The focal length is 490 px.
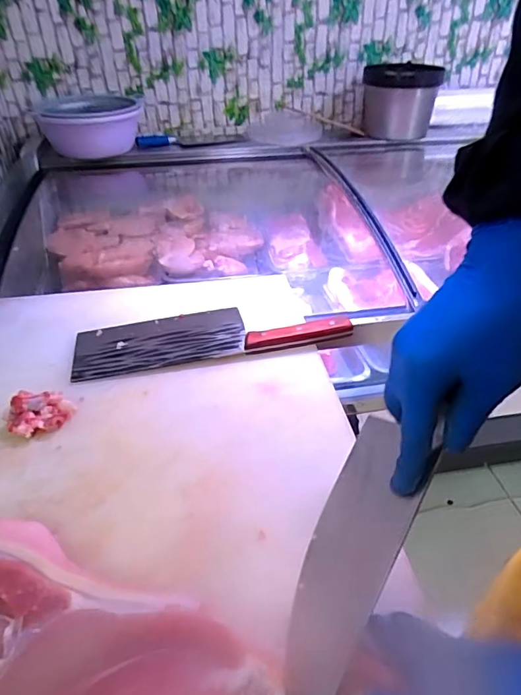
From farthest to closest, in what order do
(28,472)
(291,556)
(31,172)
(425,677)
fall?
(31,172), (28,472), (291,556), (425,677)

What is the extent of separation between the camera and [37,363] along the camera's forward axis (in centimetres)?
57.6

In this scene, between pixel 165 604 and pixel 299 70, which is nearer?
pixel 165 604

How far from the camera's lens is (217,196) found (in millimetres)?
1386

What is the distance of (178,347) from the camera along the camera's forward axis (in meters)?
0.582

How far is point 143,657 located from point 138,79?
1.502m

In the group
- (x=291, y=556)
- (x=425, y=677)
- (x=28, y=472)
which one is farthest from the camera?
(x=28, y=472)

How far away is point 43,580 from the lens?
1.048 ft

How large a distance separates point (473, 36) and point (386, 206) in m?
0.619

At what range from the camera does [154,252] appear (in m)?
1.296

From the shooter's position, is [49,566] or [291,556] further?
[291,556]

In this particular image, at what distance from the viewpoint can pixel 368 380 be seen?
0.919 metres

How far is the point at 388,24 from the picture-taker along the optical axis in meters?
1.456

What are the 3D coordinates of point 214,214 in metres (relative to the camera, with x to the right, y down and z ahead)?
(-0.135, -0.386, 1.418)

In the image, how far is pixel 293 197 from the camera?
1434mm

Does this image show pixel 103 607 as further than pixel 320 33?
No

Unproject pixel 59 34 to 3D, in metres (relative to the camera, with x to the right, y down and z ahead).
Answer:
(-0.538, -0.838, 1.306)

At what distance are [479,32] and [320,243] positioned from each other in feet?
2.816

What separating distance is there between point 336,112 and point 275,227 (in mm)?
461

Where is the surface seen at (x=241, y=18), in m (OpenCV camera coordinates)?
(-0.055, -0.925, 1.373)

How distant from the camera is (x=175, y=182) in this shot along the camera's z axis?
4.405ft

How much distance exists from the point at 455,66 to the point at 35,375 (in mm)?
1599

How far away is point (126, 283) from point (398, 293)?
0.664 metres
